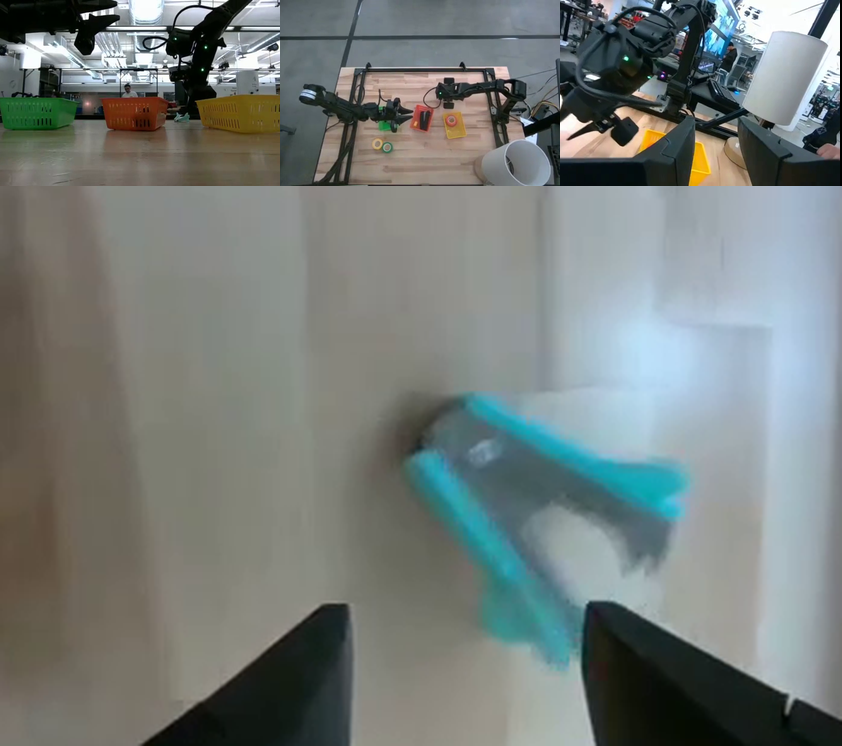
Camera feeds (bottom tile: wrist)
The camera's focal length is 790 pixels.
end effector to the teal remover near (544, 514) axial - 2 in
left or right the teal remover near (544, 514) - Right
